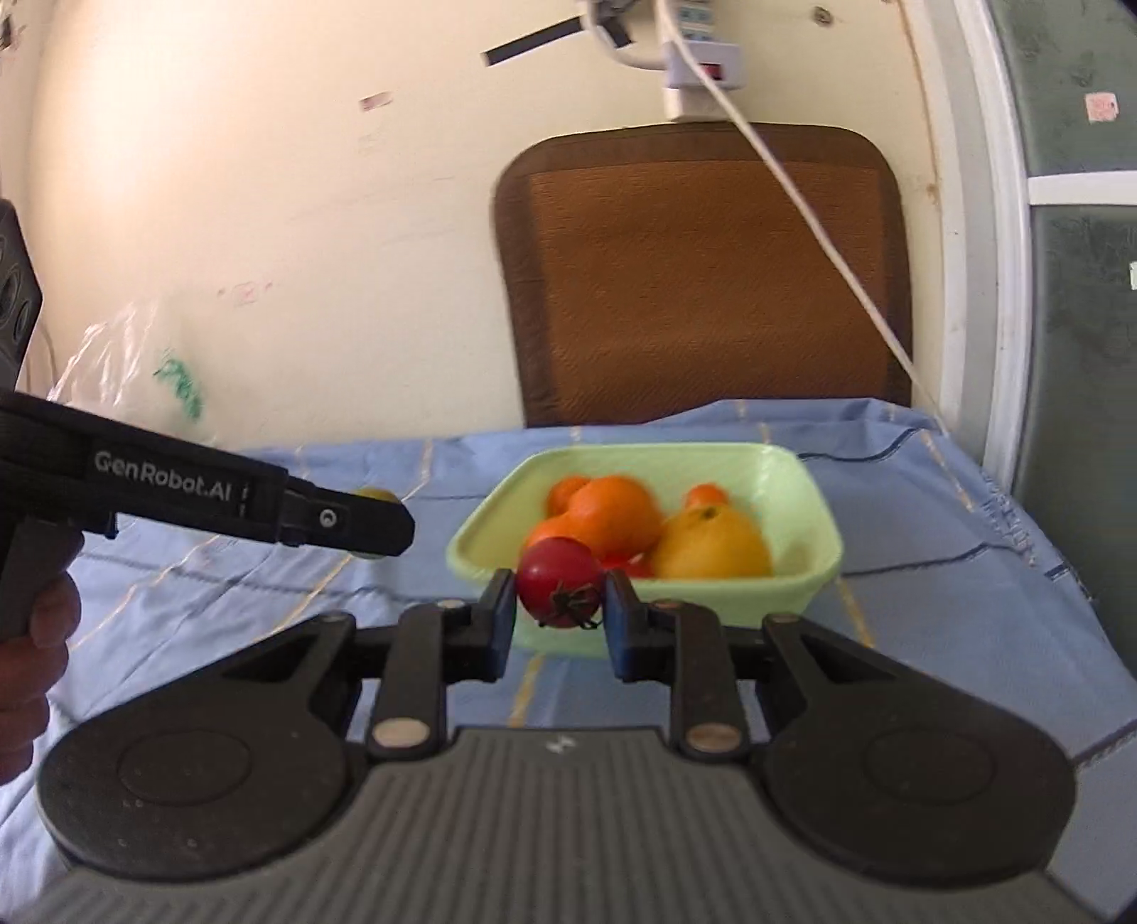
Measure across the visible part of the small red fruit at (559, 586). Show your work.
True size ≈ 2.3 cm
Endpoints: (554, 627), (566, 537)
Apparent size = √((566 - 554)² + (627 - 537)²) = 91 px
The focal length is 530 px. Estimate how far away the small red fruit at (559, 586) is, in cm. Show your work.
Distance = focal length × true size / apparent size = 530 × 2.3 / 91 = 13.4 cm
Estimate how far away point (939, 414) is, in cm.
39.1
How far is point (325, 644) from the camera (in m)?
0.077
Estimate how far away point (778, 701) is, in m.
0.073
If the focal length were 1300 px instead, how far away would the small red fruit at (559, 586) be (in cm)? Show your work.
Distance = focal length × true size / apparent size = 1300 × 2.3 / 91 = 32.9 cm
